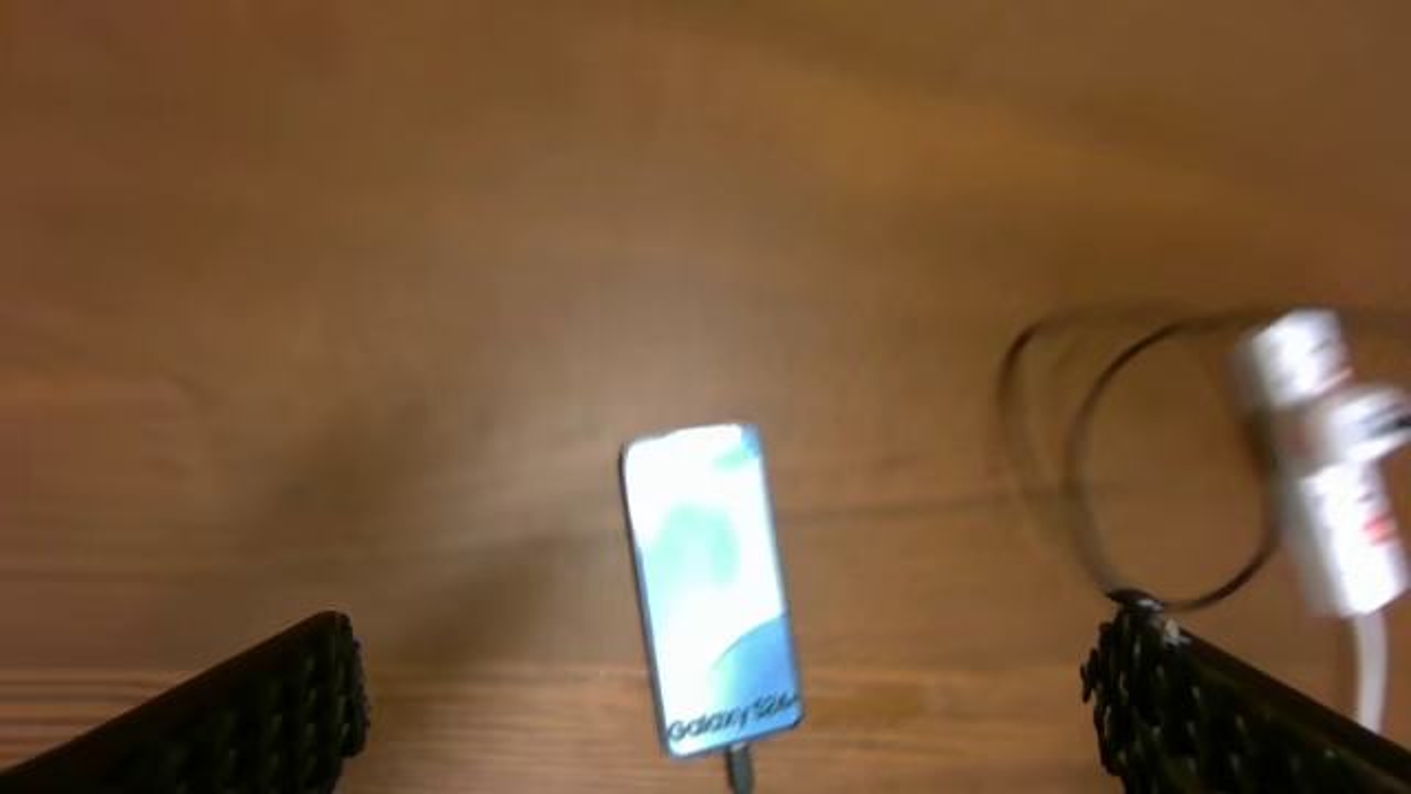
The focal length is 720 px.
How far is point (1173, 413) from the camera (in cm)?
49.1
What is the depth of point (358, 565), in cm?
32.9
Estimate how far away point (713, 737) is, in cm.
35.7
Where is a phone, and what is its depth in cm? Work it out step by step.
Pixel: (717, 629)
Endpoints: (685, 428), (736, 742)
Apparent size = sqrt((736 - 685)**2 + (742 - 428)**2) = 318 px
Actual size ~ 16.1 cm
Distance from the camera = focal length * actual size / apparent size = 720 * 16.1 / 318 = 36.5 cm
